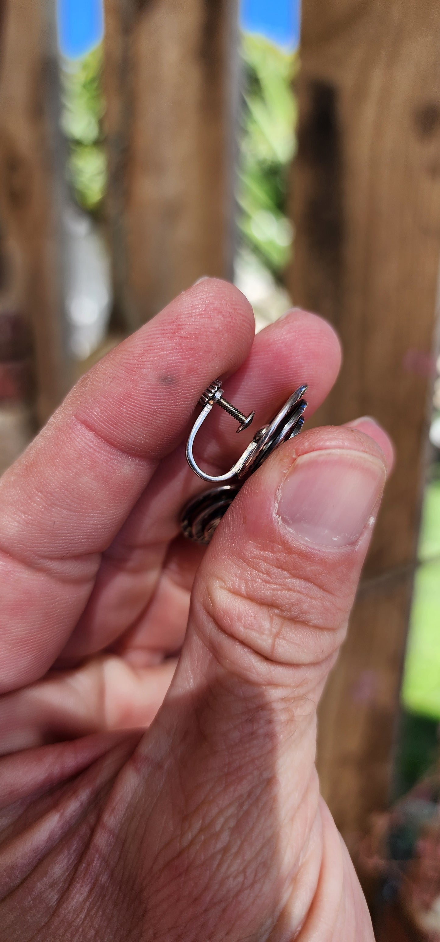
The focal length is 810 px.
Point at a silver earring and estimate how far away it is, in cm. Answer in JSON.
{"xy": [245, 464], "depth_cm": 11.5}
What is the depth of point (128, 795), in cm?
10.6
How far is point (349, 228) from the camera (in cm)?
14.8
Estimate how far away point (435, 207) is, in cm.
13.8
